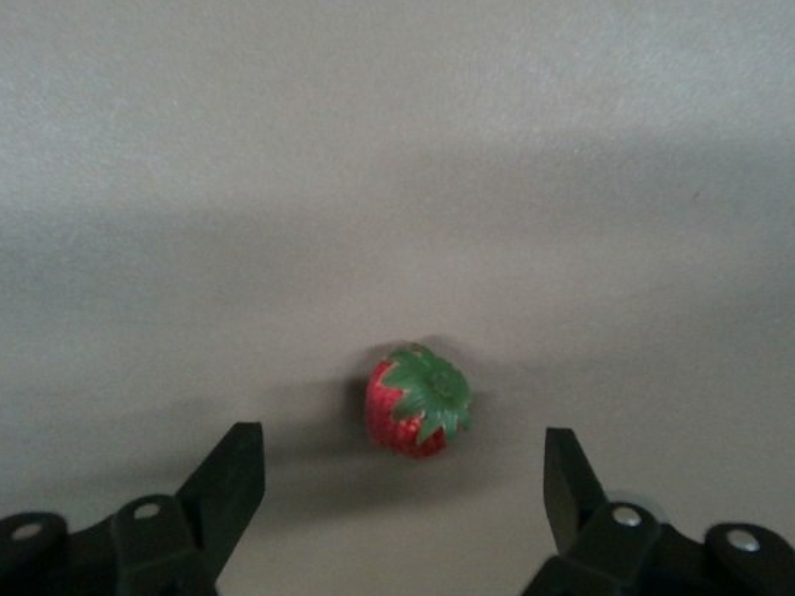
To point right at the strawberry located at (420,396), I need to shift 0.5 centimetres right and 2.2 centimetres up.
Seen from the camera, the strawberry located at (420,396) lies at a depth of 15.9 centimetres.
